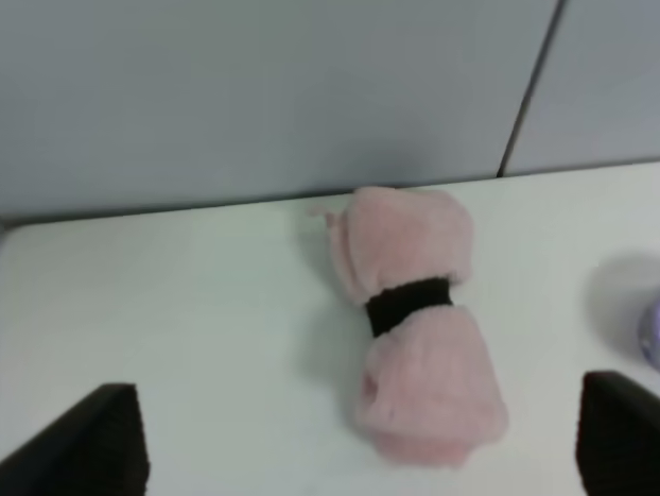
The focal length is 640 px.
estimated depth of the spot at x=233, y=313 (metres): 0.460
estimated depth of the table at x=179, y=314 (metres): 0.464
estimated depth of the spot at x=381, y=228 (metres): 0.386
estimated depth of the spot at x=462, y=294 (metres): 0.445
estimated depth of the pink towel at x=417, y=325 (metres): 0.363
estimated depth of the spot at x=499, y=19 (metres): 0.302
